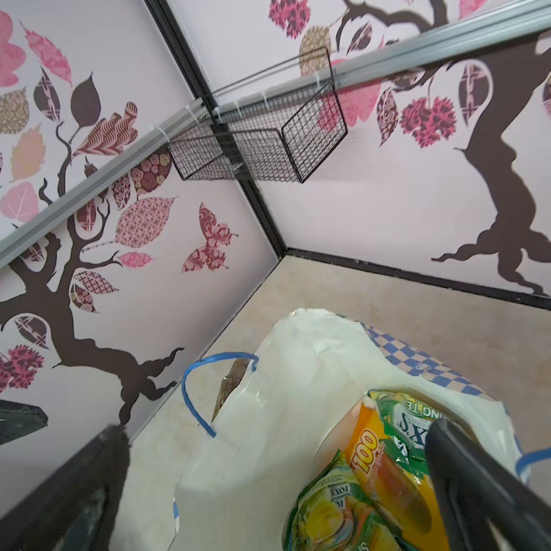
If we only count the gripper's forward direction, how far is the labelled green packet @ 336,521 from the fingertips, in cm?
14.9 cm
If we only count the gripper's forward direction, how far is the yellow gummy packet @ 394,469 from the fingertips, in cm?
18.6 cm
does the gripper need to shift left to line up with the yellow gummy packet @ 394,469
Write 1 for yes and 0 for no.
0
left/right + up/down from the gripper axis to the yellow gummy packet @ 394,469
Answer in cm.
right: 15.0 cm, down: 31.3 cm
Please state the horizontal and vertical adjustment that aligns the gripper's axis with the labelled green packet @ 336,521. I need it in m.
right: 0.071 m, down: 0.351 m
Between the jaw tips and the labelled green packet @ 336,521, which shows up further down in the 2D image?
the labelled green packet @ 336,521
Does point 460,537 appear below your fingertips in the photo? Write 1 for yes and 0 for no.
1
